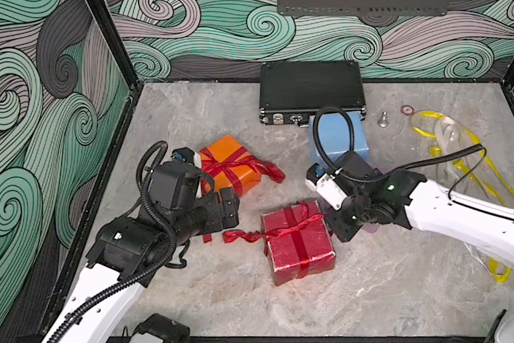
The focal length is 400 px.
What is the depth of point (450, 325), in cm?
79.7
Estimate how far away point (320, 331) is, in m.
0.789
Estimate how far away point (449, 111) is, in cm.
117.0
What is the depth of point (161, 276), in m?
0.859
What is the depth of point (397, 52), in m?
1.208
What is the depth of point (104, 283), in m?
0.460
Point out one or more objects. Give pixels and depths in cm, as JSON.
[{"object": "black hard case", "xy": [300, 91], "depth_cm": 116.1}]
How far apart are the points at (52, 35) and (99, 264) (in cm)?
63.9
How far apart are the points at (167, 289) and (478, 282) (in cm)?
66.2
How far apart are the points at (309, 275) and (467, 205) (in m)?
0.436
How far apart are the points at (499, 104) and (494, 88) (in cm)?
6.6
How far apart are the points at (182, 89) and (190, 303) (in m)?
0.632
